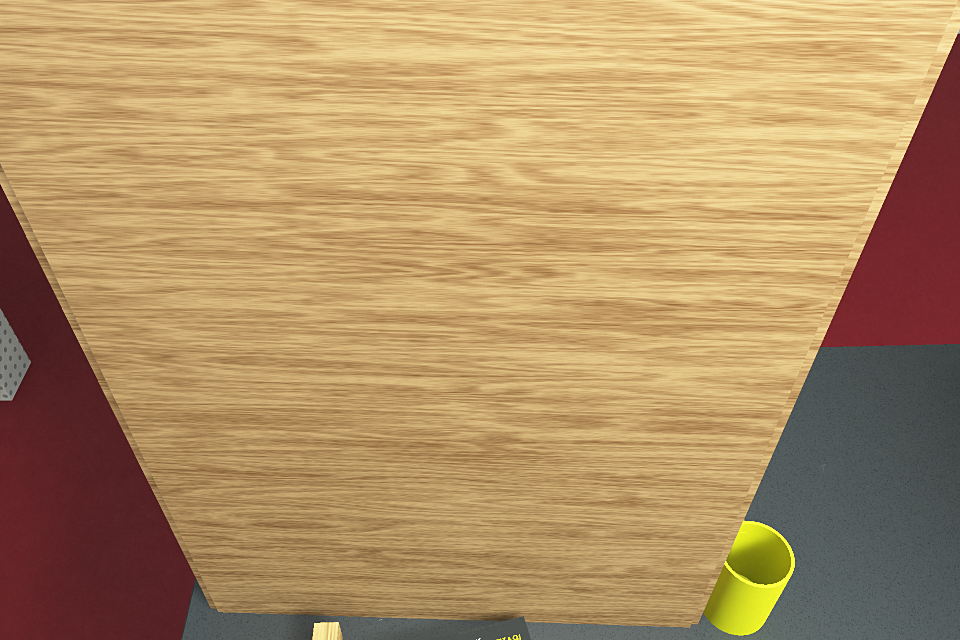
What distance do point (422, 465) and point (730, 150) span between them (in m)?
0.34

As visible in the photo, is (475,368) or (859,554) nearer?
(475,368)

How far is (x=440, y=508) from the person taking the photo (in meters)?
0.66

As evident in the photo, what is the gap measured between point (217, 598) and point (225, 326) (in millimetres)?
392

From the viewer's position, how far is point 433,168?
1.398ft

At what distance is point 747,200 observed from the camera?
43.4 centimetres

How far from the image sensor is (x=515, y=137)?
41.1 centimetres

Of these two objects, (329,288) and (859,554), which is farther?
(859,554)

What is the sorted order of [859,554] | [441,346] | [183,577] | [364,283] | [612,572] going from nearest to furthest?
1. [364,283]
2. [441,346]
3. [612,572]
4. [859,554]
5. [183,577]

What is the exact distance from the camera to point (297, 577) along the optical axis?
29.43 inches

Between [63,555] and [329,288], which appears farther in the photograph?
[63,555]

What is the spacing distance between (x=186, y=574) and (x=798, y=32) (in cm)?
146.1

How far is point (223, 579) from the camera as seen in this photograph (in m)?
0.76

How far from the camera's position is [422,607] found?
782 millimetres

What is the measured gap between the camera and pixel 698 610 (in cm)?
77.6

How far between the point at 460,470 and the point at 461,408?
7.6 centimetres

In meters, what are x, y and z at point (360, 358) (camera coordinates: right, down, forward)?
(-0.080, 0.026, 0.533)

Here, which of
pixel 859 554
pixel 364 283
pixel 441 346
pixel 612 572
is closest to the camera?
pixel 364 283

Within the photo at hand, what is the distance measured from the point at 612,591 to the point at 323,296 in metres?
0.43

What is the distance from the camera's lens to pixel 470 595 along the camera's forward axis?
2.499 feet

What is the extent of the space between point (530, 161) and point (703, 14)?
11.0cm

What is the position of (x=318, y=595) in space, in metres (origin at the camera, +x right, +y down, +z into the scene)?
(-0.157, 0.268, 0.771)

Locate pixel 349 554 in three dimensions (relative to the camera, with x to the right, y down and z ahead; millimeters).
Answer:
(-118, 212, 715)
